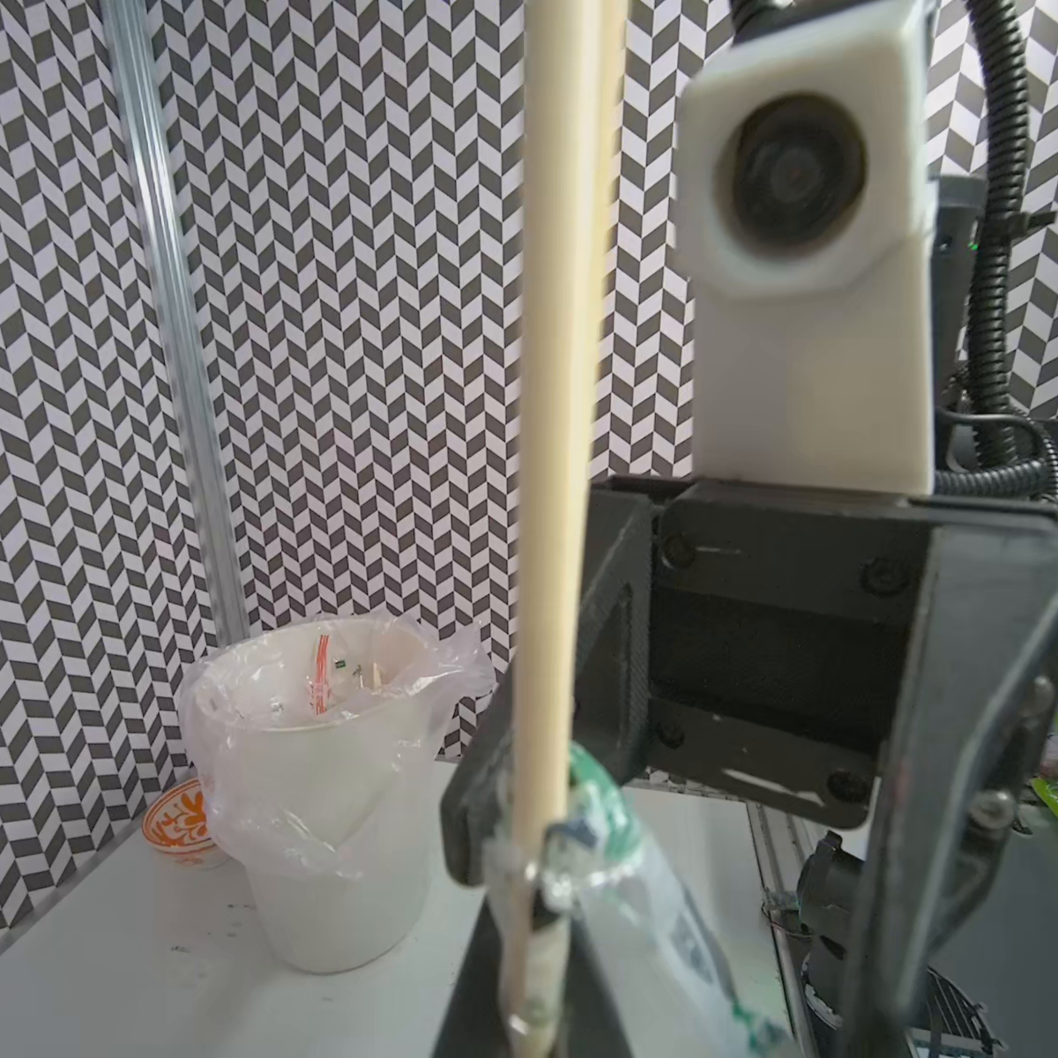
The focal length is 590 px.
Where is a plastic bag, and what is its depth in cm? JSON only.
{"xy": [309, 780], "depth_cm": 42.4}
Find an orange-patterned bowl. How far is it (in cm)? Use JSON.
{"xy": [175, 824], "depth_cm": 60.4}
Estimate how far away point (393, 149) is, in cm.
61.0
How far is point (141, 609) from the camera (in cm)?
68.4
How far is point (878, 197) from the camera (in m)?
0.096
